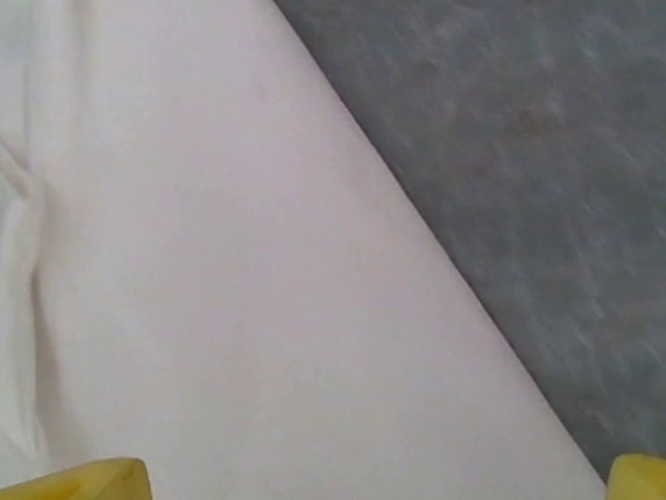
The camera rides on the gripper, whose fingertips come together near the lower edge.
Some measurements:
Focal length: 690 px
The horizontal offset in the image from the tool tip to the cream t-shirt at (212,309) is 5.3 centimetres left.
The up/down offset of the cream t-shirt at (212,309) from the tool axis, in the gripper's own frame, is 4.7 centimetres down.
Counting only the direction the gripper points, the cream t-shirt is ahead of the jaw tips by 11.9 centimetres.
